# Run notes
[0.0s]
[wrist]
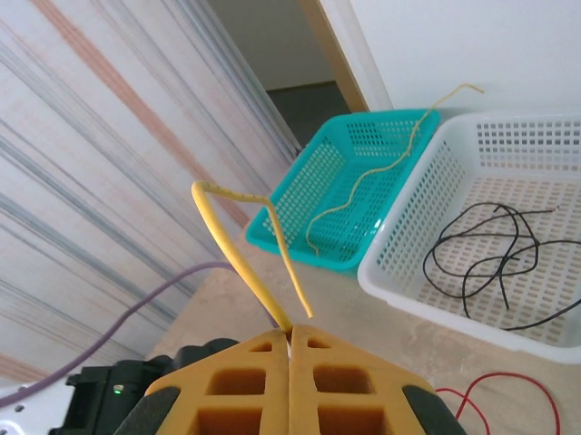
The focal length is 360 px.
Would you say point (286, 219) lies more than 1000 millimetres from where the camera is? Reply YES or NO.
NO.
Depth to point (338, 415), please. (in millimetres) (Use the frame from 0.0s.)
The distance between the lens and point (338, 415) is 60 millimetres.
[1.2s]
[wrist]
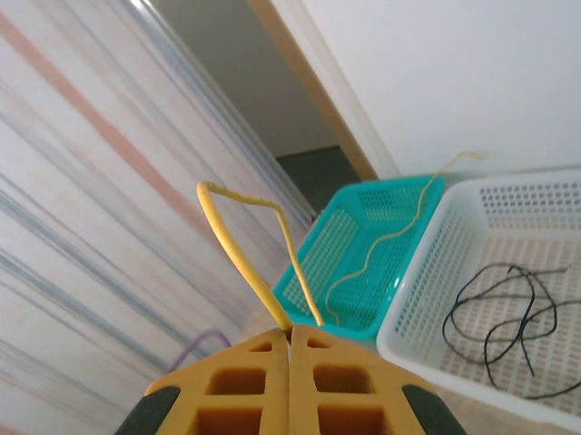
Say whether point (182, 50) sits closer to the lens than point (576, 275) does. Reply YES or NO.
NO.
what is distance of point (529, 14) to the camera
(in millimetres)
In camera coordinates, point (529, 14) has a depth of 472 millimetres.
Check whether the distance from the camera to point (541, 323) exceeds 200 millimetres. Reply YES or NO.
YES.
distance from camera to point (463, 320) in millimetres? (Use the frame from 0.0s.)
The photo places point (463, 320) at a depth of 375 millimetres.
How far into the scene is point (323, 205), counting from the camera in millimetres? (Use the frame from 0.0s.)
Point (323, 205) is at a depth of 773 millimetres.
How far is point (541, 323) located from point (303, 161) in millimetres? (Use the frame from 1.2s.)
The distance separating point (541, 323) and point (303, 161) is roughly 3059 millimetres.
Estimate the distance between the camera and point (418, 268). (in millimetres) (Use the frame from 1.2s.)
The z-distance from the camera to point (418, 268) is 553 millimetres.
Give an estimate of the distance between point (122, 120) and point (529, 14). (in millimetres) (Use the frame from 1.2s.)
As the crow flies, point (122, 120) to point (529, 14) is 731 millimetres.
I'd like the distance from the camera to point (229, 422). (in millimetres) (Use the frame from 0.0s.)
Point (229, 422) sits 61 millimetres from the camera.
